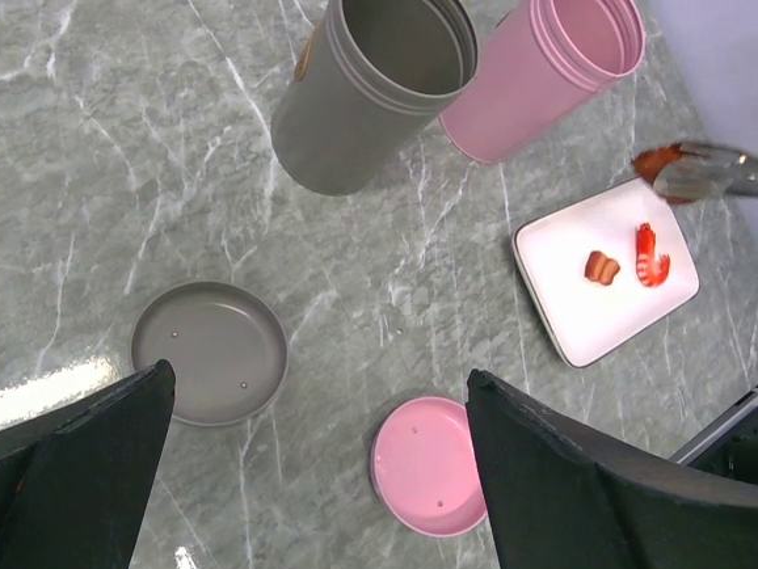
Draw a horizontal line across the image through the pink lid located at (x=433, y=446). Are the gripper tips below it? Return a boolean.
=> False
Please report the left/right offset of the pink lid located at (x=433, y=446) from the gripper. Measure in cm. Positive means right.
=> +9
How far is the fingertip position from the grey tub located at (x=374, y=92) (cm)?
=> 24
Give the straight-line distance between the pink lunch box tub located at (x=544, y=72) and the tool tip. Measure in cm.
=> 39
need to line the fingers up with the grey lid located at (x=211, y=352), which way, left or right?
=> left
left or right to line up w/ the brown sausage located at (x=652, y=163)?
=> right
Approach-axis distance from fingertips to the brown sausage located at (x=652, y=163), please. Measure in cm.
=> 31
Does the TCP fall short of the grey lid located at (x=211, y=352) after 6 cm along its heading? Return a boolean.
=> True
